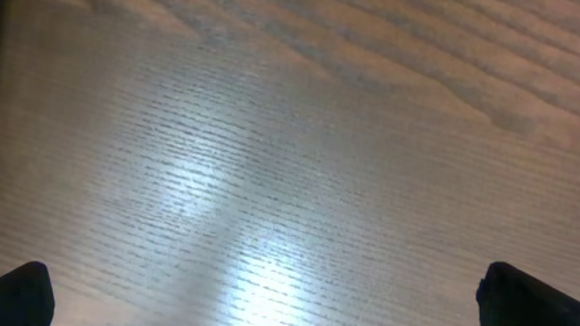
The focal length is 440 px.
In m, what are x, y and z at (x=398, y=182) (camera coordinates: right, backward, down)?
(0.062, -0.258, 0.011)

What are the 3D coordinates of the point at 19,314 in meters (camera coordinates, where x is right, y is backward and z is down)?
(-0.054, -0.086, 0.030)

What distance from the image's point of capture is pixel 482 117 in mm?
244

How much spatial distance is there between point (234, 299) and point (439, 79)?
0.18 meters

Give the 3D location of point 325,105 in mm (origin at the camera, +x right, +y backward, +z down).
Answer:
(19, -242, -32)

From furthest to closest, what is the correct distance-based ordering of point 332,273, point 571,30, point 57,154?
point 332,273
point 57,154
point 571,30

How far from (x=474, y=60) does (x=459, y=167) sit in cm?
6.0

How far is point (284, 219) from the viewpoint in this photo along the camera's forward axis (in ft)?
0.88

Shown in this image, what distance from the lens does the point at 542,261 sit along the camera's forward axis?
0.903 ft

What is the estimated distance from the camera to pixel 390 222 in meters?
0.27

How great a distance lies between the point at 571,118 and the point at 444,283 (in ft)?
0.39

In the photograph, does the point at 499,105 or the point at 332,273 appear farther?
the point at 332,273

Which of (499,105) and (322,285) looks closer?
(499,105)

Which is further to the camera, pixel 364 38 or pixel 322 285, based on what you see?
pixel 322 285

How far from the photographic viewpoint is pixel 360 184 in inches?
10.17

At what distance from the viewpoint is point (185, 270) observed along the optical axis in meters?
0.28

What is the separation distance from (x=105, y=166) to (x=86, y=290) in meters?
0.09

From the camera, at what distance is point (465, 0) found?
222 millimetres

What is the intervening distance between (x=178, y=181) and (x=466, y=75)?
0.17 m

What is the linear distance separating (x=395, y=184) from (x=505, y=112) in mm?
70

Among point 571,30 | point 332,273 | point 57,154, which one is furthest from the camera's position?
point 332,273

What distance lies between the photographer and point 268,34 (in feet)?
0.75

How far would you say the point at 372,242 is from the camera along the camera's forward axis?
272 mm
